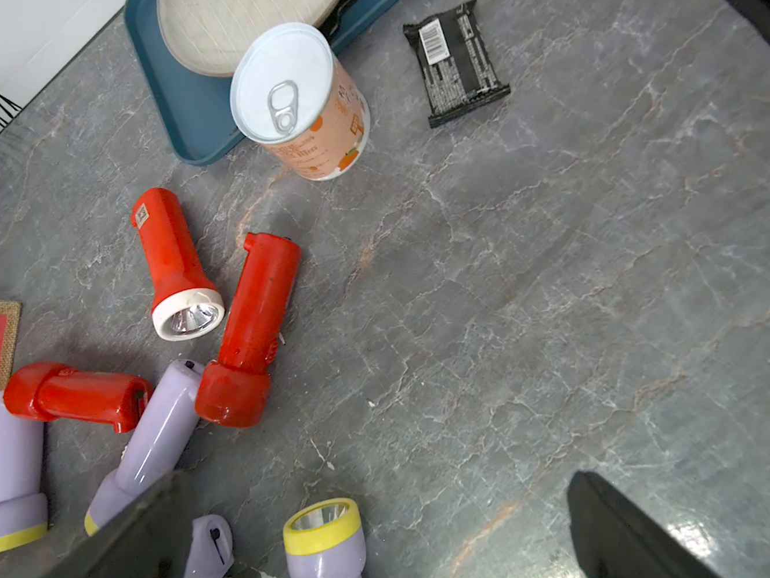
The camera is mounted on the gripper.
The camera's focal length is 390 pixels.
The distance from the fingertips to the black snack bar seen at <458, 70> is two hundred forty-two millimetres.
Compared with the jaws, the can seen at <299, 106> is off to the left.
Ignoring sideways offset, the can seen at <299, 106> is ahead of the fingertips along the gripper's axis by one hundred ninety-three millimetres.
In my own camera frame, to point at the can seen at <299, 106> I have to go up.
